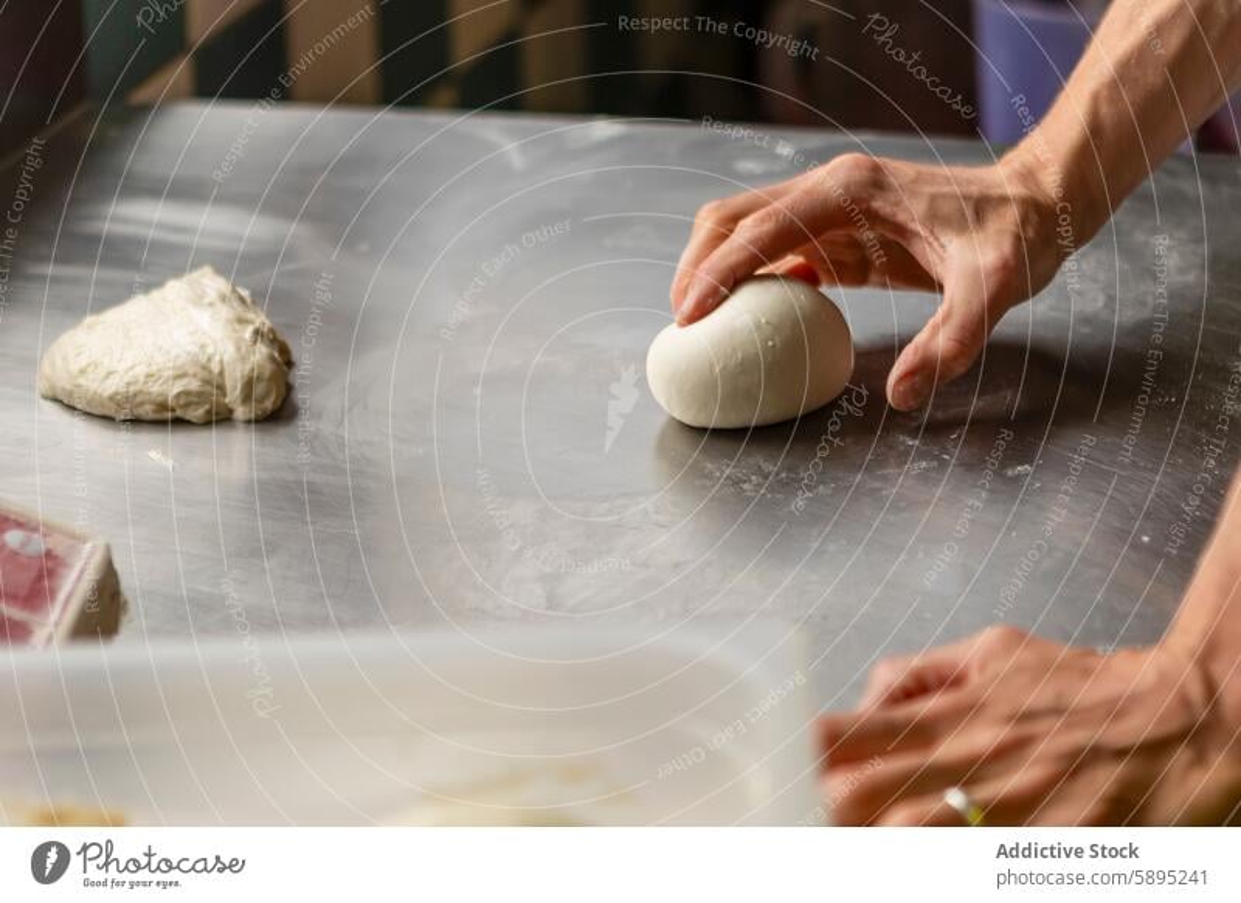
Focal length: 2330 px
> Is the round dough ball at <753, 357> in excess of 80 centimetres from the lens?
yep
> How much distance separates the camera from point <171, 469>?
approx. 94.1 centimetres
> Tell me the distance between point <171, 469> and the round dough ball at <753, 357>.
approx. 24.1 centimetres
